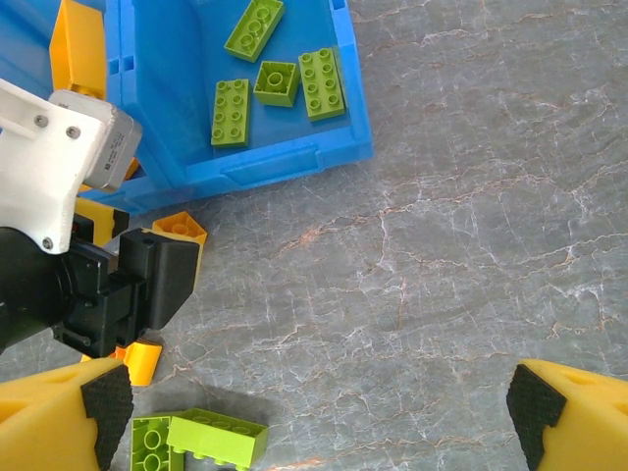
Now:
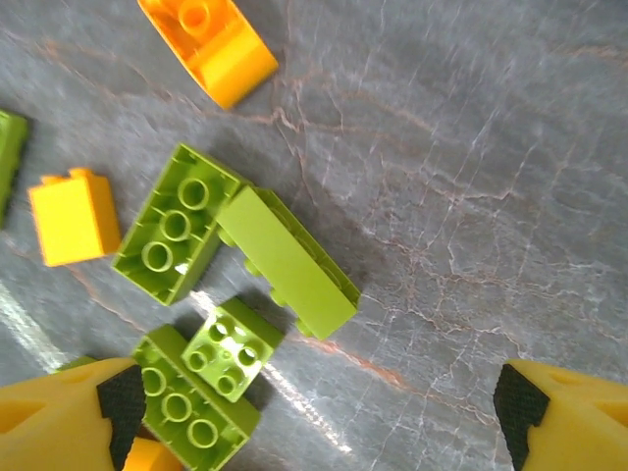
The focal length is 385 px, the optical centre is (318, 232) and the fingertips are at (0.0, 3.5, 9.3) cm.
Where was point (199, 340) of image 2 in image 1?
out of view
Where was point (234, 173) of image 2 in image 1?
[169, 413]
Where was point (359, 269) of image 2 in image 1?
[259, 414]
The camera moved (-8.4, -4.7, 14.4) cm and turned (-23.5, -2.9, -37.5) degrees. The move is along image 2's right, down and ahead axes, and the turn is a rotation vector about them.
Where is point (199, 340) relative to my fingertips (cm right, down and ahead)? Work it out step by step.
In image 1: out of view, so can't triangulate
Estimated depth: about 16.8 cm
Right of the camera = (x - centre x) * depth / focal length = (199 - 318) * 16.8 / 385 = -5.2 cm
Down from the camera = (y - centre y) * depth / focal length = (340 - 232) * 16.8 / 385 = 4.7 cm
Offset = (right, down, depth) - fingertips = (-5.2, 4.7, 16.8) - (0.0, 3.5, 9.3) = (-5.2, 1.2, 7.5) cm
Is that point where the fingertips would close? no
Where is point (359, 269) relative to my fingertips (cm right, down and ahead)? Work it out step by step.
In image 1: (259, 414)
Lens distortion: small
Without the rotation = (259, 414) rotated by (23.5, 2.9, 37.5) degrees = (239, 194)
Parallax in x = 239 - 359 = -120 px
Pixels from centre = 239 - 318 = -79 px
Depth = (focal length * move right - pixels from centre * move ahead) / parallax = (385 * (-8.4) - (-79) * 14.4) / (-120) = (-3234 - (-1137.6)) / (-120) = -2096.4 / (-120) = 17.5 cm
Right of the camera = (x - centre x) * depth / focal length = (359 - 318) * 17.5 / 385 = 1.9 cm
Down from the camera = (y - centre y) * depth / focal length = (269 - 232) * 17.5 / 385 = 1.7 cm
Offset = (right, down, depth) - fingertips = (1.9, 1.7, 17.5) - (0.0, 3.5, 9.3) = (1.9, -1.8, 8.2) cm
Is that point where the fingertips would close? no
